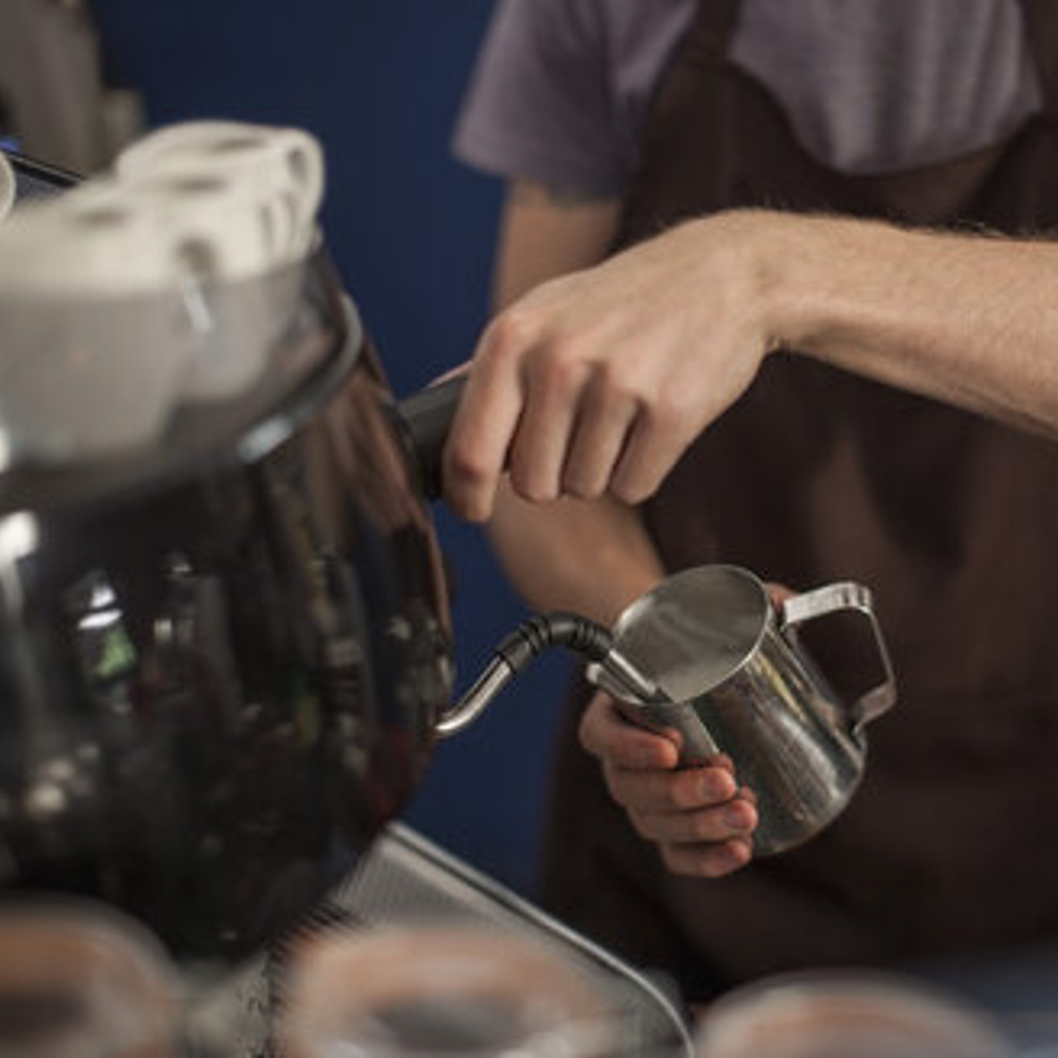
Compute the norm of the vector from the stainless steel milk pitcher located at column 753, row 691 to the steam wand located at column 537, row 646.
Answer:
About 0.105 metres.
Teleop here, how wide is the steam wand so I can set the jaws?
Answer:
Maybe 0.014 metres.
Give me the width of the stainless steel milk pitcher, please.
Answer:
The stainless steel milk pitcher: about 0.104 metres.
